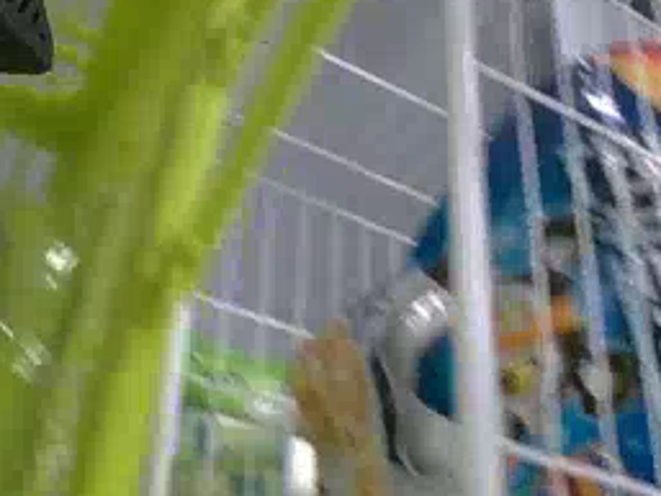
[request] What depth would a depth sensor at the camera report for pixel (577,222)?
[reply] From the look of it, pixel (577,222) is 49.5 centimeters from the camera.
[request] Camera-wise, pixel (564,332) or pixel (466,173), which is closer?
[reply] In the depth comparison of pixel (564,332) and pixel (466,173), the closer one is pixel (466,173).
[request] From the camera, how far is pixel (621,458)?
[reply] The range from the camera to pixel (621,458) is 43.2 centimeters.
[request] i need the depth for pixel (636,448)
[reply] Pixel (636,448) sits 43.0 centimeters from the camera.
